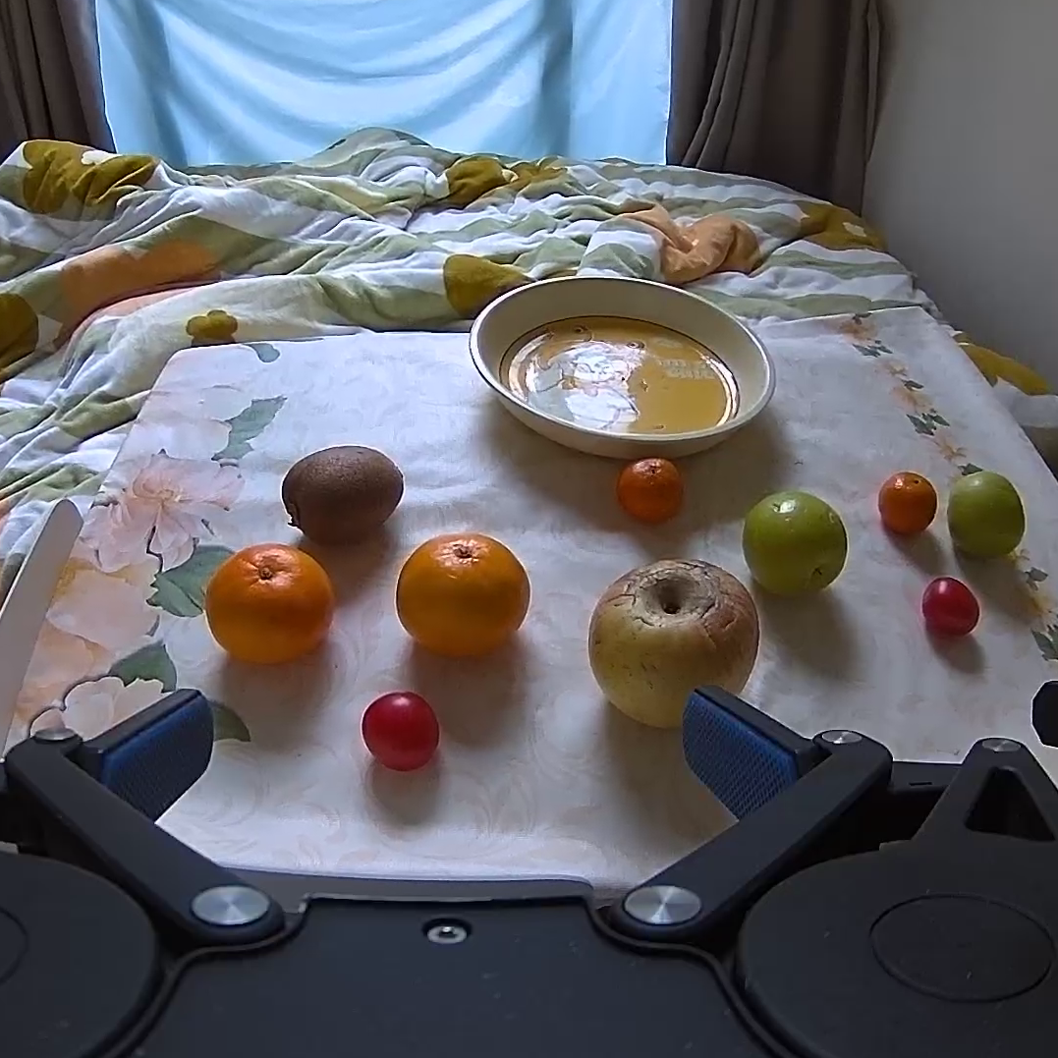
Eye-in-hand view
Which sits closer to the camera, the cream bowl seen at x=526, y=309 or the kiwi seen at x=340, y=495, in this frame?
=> kiwi
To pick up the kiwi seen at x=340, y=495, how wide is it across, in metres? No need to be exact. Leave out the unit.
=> 0.06
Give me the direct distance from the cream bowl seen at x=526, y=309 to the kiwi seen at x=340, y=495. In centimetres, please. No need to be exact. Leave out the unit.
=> 23
